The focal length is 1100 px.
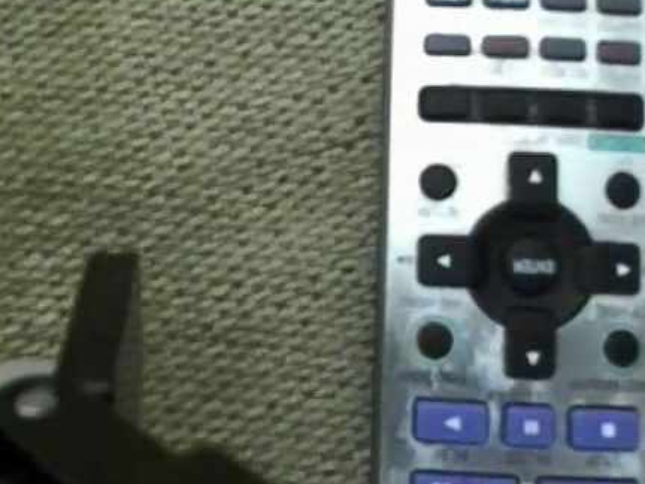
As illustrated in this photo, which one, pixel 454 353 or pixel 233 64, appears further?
pixel 233 64

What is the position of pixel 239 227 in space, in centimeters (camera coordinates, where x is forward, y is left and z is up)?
(20.8, 1.6, 0.3)

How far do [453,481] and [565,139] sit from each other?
0.06 m

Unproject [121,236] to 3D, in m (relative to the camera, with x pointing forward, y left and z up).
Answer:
(0.206, 0.038, 0.001)

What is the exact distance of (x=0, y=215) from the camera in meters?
0.20

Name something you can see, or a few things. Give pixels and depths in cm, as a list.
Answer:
- silver remote (526, 200): 19.3 cm

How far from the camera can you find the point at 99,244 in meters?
0.20

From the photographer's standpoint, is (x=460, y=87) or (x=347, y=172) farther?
(x=347, y=172)

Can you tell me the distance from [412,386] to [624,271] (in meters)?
0.04

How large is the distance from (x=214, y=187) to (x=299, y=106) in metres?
0.02

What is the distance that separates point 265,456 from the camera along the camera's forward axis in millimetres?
202

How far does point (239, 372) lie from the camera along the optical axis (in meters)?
0.20

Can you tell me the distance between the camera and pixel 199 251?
0.679ft

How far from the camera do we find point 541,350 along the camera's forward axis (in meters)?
0.19

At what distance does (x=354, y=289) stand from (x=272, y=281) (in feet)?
0.05

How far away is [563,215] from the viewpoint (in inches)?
7.66

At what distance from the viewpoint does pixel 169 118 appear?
0.686 feet
